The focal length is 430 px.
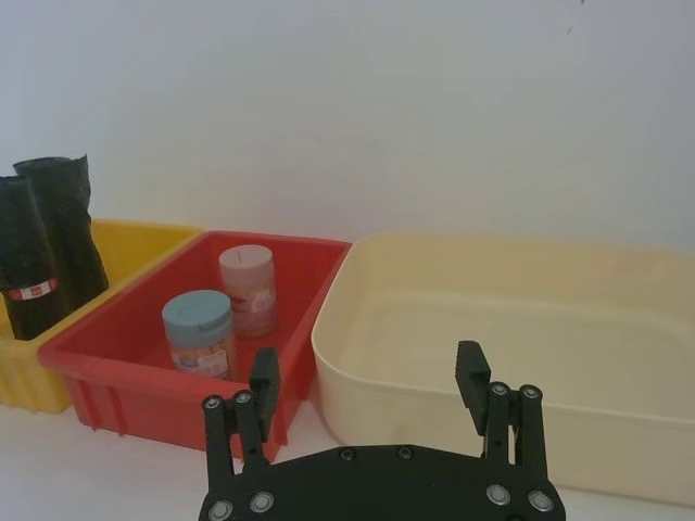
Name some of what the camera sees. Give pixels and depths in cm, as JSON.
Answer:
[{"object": "cream tub", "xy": [608, 270], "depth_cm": 45.1}]

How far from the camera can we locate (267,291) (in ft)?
1.307

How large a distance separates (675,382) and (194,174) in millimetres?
554

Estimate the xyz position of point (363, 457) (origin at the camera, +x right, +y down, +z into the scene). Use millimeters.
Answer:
(4, 52, 112)

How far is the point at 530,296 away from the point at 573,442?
248mm

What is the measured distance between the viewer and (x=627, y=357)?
0.397m

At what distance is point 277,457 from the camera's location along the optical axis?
0.298 m

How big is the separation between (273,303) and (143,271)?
122 millimetres

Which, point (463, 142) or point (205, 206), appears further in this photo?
point (205, 206)

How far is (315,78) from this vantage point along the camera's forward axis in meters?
0.457

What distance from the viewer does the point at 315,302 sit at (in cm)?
34.7

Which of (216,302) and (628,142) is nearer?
(216,302)

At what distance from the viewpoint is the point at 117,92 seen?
51.1 centimetres

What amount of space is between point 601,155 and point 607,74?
78 mm

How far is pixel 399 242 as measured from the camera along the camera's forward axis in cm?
46.6

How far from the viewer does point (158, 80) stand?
49.6cm

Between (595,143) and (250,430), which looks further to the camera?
(595,143)

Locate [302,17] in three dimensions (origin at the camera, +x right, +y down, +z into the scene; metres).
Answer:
(-0.048, -0.248, 0.432)
